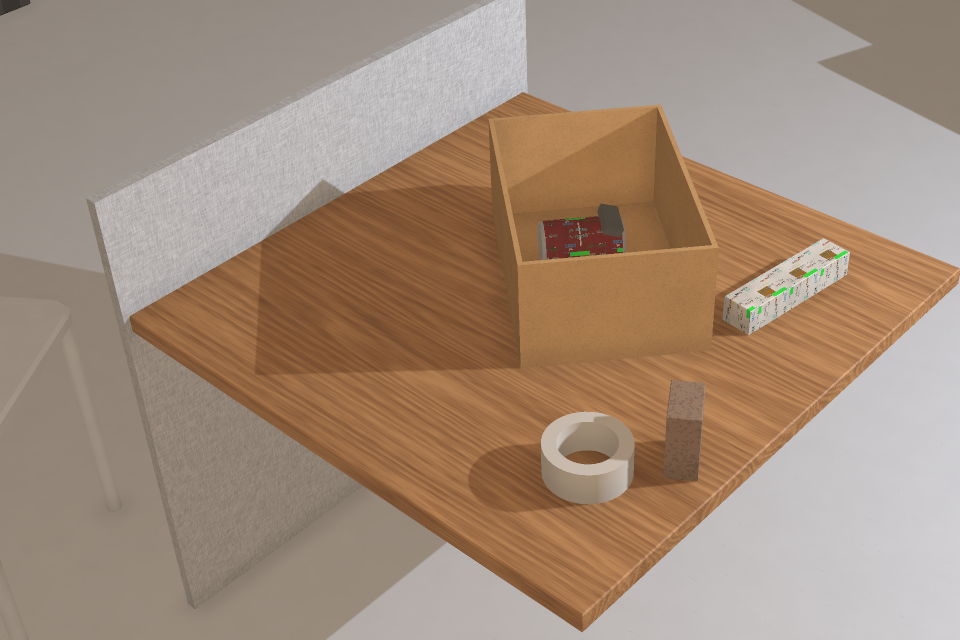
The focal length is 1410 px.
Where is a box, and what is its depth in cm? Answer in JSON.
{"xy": [785, 286], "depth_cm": 194.8}
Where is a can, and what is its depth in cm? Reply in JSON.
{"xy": [577, 238], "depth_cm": 203.5}
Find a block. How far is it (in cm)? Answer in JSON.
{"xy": [610, 220], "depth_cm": 203.3}
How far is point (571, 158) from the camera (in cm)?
214.1
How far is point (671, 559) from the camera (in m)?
2.447
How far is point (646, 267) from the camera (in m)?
1.814
